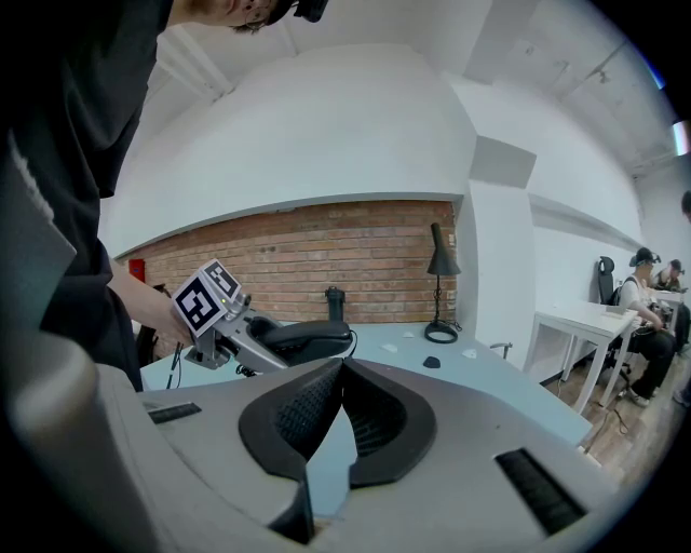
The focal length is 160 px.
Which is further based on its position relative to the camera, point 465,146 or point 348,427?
point 465,146

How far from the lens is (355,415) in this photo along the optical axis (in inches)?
3.21

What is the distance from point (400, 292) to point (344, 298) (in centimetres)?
29.6

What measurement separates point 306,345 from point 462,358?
526 mm

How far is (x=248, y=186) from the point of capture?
0.788 metres

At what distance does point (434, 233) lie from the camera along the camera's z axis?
68.9cm

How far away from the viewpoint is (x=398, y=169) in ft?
2.241

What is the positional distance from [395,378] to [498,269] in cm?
86.0

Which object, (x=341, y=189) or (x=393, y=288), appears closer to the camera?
(x=341, y=189)

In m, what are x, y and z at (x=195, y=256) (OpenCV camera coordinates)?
(-1.177, -0.163, 1.010)

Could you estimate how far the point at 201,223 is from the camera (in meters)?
0.873

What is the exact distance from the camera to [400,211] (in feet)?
2.698

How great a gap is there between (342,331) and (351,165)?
2.584 ft

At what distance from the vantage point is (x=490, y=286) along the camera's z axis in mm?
604

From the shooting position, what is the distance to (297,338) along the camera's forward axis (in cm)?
22.7

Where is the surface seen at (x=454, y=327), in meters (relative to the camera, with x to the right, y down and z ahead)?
(0.517, 0.242, 0.683)

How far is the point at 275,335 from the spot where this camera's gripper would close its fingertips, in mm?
167

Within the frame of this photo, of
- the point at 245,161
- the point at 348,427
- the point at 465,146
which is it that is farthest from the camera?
the point at 245,161

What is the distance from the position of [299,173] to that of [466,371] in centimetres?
107.5

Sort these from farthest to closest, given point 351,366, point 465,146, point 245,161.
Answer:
point 245,161
point 465,146
point 351,366

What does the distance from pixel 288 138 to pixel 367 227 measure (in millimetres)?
699

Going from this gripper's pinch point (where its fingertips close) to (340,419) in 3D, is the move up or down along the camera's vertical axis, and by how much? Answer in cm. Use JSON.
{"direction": "down", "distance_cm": 24.7}

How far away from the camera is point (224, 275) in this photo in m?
0.206

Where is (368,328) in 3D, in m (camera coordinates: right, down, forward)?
(0.113, 0.258, 0.793)

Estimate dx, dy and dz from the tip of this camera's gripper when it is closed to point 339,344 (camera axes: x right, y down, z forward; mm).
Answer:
(-3, 46, 125)

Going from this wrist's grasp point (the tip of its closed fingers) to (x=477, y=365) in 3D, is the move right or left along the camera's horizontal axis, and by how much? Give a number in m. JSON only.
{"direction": "right", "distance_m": 0.414}
